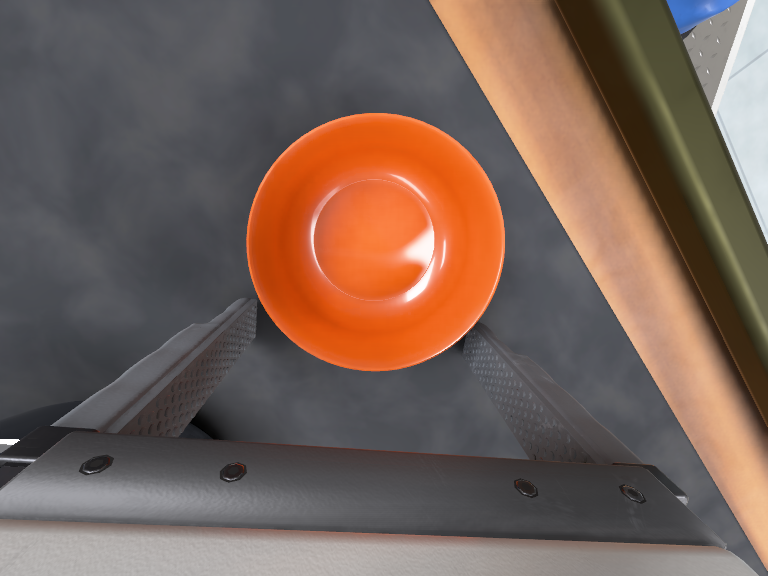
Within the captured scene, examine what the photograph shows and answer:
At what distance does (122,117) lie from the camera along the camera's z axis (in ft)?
0.56

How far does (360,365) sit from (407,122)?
0.11 meters

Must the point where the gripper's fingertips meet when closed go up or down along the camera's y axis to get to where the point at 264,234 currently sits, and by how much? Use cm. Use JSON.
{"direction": "up", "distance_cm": 5.0}

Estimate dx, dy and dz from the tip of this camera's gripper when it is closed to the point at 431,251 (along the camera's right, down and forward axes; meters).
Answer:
(0.040, -0.046, -0.014)

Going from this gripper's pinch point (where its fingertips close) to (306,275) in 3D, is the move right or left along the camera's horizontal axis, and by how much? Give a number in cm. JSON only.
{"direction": "left", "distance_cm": 3.1}

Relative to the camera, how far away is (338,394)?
22.0cm

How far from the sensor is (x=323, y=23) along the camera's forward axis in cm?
16.7

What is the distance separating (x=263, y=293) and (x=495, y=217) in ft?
0.36

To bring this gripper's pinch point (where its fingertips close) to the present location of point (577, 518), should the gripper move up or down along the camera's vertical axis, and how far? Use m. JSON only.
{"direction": "down", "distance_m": 0.019}

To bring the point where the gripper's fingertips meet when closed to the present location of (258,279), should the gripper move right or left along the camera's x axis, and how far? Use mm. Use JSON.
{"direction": "left", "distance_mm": 43}

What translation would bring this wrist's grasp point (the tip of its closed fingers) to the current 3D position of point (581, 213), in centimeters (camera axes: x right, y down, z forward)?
(13.6, -7.2, 0.2)

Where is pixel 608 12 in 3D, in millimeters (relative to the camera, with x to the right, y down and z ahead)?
(103, -126, 153)

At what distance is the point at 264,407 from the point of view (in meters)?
0.22

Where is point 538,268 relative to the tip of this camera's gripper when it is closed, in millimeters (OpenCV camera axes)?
(108, -37, 1)

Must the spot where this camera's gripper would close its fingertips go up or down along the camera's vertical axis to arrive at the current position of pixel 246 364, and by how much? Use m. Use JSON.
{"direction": "down", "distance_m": 0.023}

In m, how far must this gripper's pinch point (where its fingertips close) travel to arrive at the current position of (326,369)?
0.04

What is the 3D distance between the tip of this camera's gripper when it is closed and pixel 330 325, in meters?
0.03

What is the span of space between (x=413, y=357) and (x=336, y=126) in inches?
4.28

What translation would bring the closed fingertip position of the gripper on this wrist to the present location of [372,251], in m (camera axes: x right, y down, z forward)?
(0.006, -0.046, -0.016)

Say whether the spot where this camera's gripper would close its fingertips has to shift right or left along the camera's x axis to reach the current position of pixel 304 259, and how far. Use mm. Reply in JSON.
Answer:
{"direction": "left", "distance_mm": 32}
